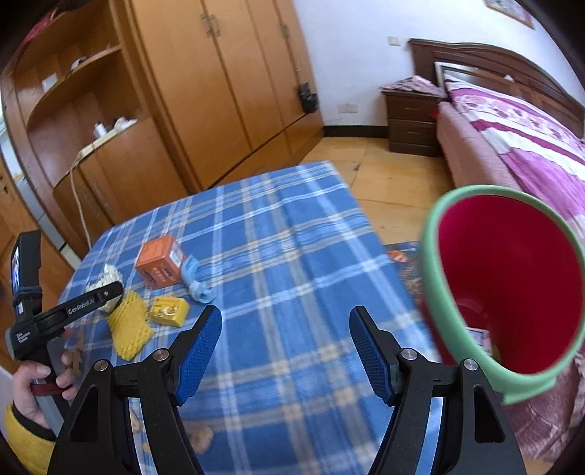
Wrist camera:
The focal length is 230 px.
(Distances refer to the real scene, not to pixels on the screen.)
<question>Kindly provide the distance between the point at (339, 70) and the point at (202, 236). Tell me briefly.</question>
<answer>About 202.2 cm.</answer>
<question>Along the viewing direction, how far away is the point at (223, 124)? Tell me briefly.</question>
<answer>The point at (223, 124) sits about 89.5 cm away.</answer>
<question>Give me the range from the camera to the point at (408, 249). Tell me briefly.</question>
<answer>Looks like 47.3 cm.</answer>
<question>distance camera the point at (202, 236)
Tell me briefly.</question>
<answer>It's 30.5 cm away.</answer>
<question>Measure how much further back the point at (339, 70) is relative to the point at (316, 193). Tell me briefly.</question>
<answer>Around 115.4 cm, I think.</answer>
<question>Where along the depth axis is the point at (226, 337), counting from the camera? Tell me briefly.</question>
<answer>Looks like 18.6 cm.</answer>
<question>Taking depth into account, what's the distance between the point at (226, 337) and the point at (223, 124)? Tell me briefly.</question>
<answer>It comes to 99.7 cm.</answer>
